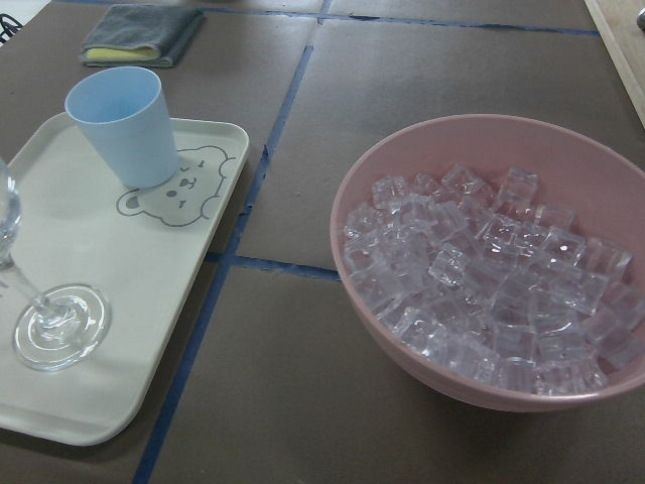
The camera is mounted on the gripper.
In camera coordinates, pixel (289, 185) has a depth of 16.8 inches.
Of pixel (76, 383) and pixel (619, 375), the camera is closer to pixel (619, 375).
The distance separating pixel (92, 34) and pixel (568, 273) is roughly 23.9 inches.
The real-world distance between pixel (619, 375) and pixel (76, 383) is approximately 13.2 inches.
